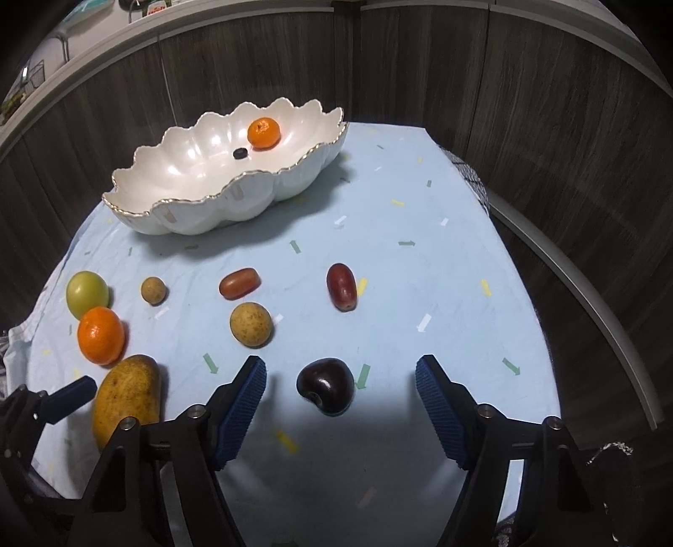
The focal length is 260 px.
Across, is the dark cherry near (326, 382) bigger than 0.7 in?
yep

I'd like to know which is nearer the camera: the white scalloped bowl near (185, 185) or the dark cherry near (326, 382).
It's the dark cherry.

